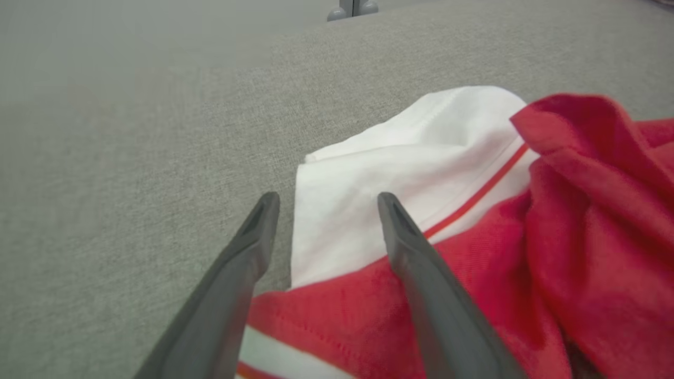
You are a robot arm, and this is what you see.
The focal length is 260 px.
Distance, the spot at pixel x=104, y=77 to the spot at pixel x=343, y=351? [inches] A rough figure will do.
Answer: 10 inches.
How far into the scene is the spot at pixel x=400, y=154, counting from the camera? [inches] A rough figure will do.
Answer: 4 inches.
So is the spot at pixel x=558, y=201 further from the camera than 1.8 inches, would you say?
Answer: Yep.
The spot at pixel x=343, y=351 and the spot at pixel x=333, y=204: which of them is farther from the lens?
Answer: The spot at pixel x=333, y=204.
Depth estimate for the spot at pixel x=104, y=77, please. [inches] A rough figure will do.
Answer: 8 inches.
